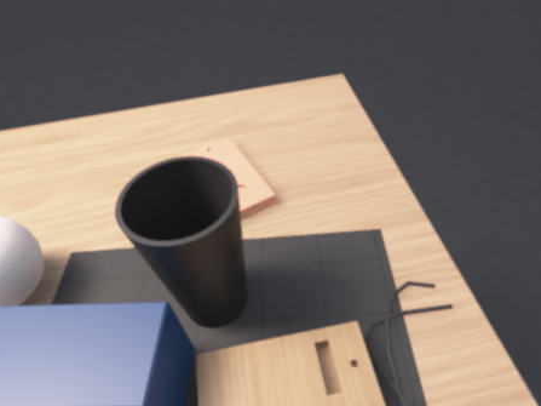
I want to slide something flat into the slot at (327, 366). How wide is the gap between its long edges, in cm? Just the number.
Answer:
0.9
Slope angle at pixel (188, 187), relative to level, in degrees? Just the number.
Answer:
85
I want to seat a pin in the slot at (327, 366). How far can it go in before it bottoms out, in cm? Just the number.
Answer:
1.1
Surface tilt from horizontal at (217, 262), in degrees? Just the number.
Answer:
85
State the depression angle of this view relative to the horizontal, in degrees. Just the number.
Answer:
47
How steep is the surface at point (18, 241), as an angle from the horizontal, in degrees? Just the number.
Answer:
64
